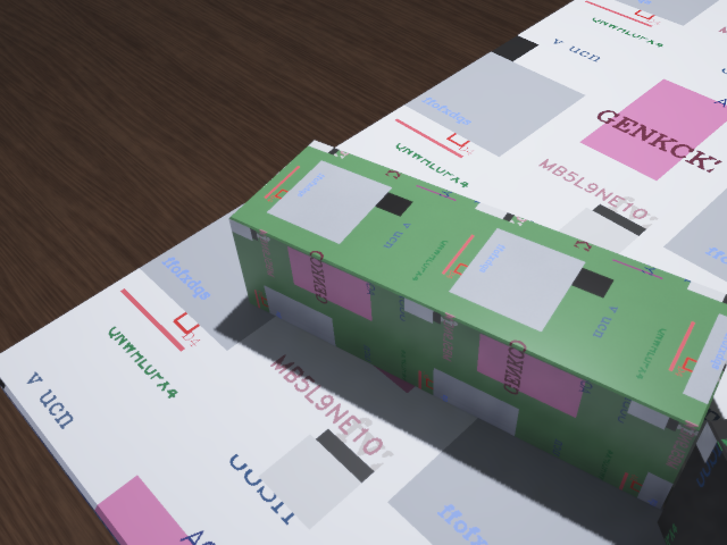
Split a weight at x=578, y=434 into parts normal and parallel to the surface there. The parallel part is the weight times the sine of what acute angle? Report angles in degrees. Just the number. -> 90
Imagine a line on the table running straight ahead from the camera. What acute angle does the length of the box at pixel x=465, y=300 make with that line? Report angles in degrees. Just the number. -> 53
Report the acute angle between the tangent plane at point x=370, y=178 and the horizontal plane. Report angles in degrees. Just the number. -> 0
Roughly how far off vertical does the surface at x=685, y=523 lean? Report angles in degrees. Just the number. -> 0
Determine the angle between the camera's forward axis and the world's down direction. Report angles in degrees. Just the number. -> 43
